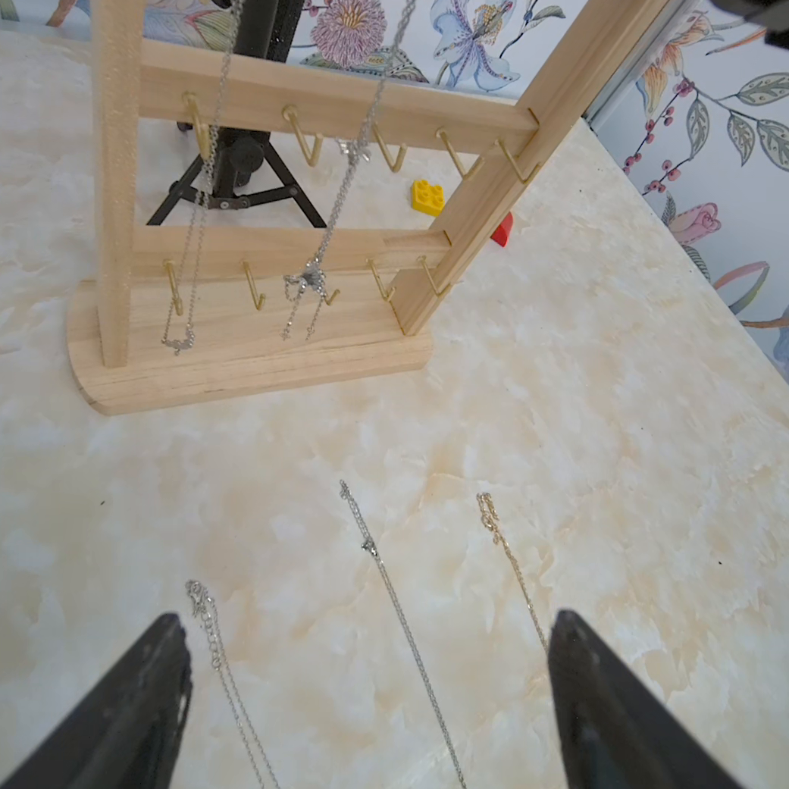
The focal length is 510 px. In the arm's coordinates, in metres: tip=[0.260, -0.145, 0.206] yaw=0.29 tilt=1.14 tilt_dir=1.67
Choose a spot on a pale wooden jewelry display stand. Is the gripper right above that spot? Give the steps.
Pale wooden jewelry display stand: at (148, 76)
Going straight down, the gripper lands at: (215, 709)
Gap right in the image ≈ -0.079 m
Gap up in the image ≈ 0.166 m
Image right, in the arm's axes = (cos(yaw), sin(yaw)) = (cos(0.29), sin(0.29)) = (0.958, 0.286)
Image up, in the arm's axes = (-sin(yaw), cos(yaw)) = (-0.286, 0.958)
Move = gap right · image right + gap up · image up = -0.079 · (0.958, 0.286) + 0.166 · (-0.286, 0.958) = (-0.123, 0.136) m
Goal = tip + move = (0.260, -0.145) + (-0.123, 0.136) = (0.137, -0.009) m
Length of the move = √((-0.123)² + 0.136²) = 0.183 m
Lined up (within 0.02 m)? 0.183 ≥ 0.02, so no
